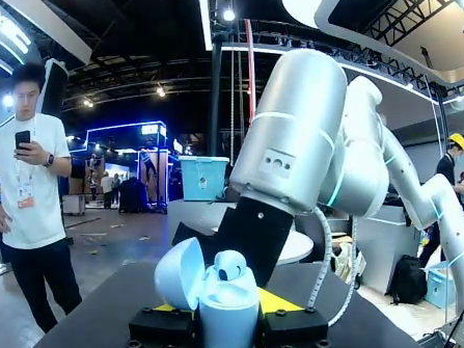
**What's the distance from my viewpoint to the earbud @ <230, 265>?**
9.7 centimeters.

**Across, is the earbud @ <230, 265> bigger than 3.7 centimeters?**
No.

